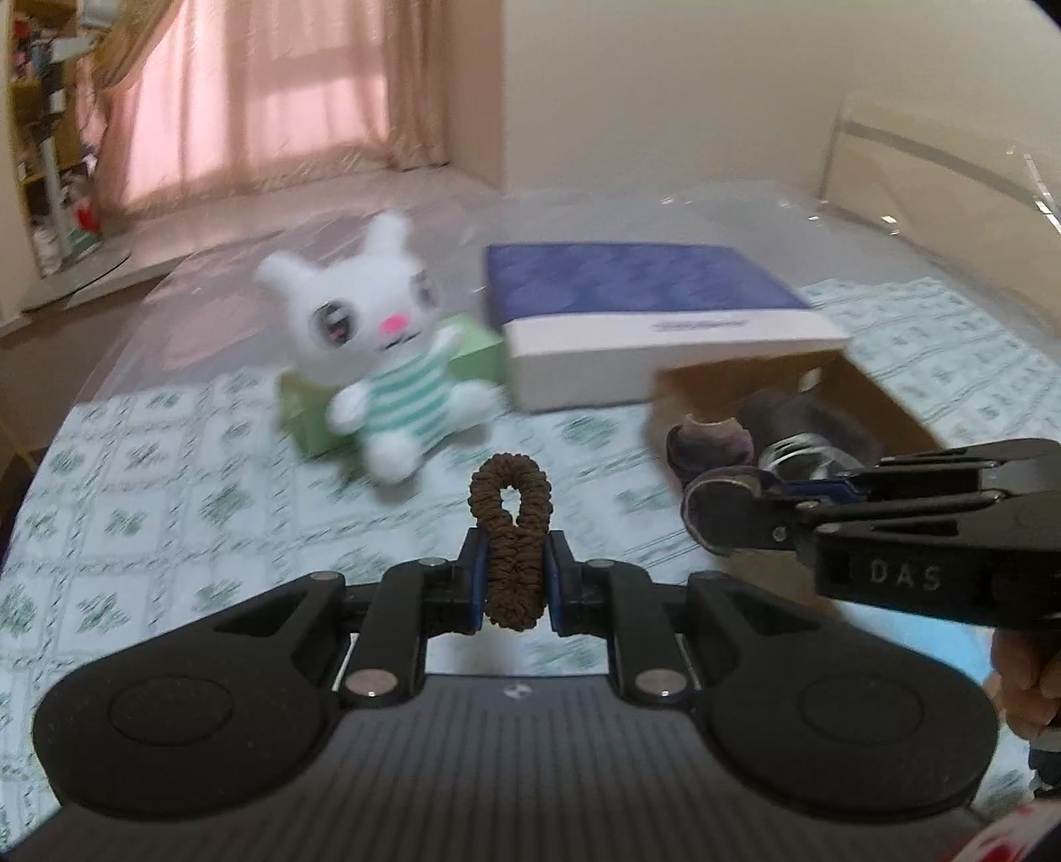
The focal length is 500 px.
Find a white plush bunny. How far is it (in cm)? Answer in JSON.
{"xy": [363, 318], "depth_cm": 30.8}
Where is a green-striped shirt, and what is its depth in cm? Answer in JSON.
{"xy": [410, 396], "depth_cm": 34.0}
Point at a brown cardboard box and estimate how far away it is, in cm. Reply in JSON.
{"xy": [709, 390], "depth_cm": 37.9}
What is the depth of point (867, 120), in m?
1.156
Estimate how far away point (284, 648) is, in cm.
6.4
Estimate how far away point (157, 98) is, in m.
1.135
